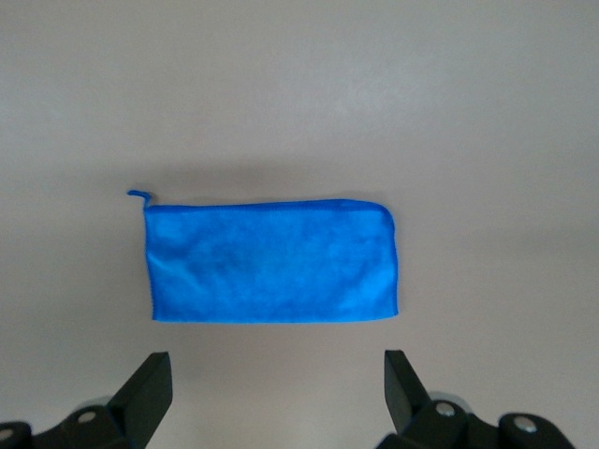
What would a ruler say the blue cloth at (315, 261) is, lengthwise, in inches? 11.6
